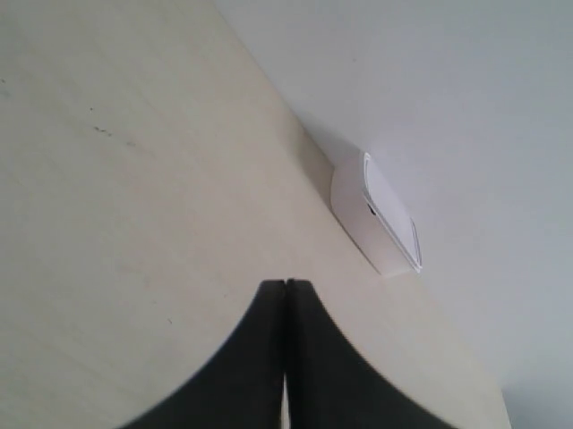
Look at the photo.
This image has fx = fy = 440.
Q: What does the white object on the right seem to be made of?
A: It seems to be made of plastic.
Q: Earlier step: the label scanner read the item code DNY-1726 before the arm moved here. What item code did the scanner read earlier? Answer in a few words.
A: Item code DNY-1726
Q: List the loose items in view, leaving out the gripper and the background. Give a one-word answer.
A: Container
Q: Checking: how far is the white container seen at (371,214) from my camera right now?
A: 63.2 centimetres
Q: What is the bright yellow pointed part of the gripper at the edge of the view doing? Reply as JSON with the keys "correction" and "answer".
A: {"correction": "The pointed part of the gripper is dark, not bright yellow.", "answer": "It is not holding anything that can be seen."}
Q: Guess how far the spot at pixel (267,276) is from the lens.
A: 43.1 centimetres
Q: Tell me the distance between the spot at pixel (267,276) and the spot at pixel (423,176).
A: 40.7 centimetres
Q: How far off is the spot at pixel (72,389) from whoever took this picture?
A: 23.3 centimetres
